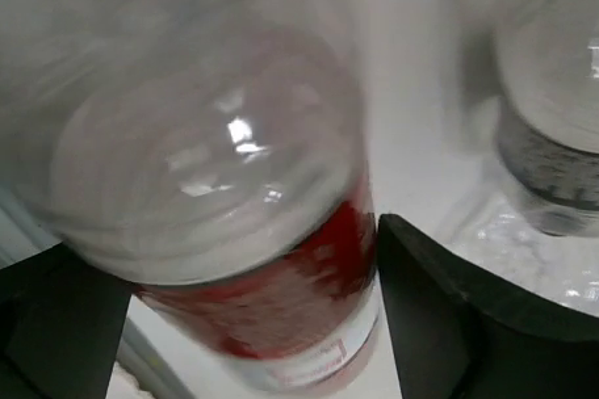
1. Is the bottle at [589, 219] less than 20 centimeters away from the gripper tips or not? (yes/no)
Yes.
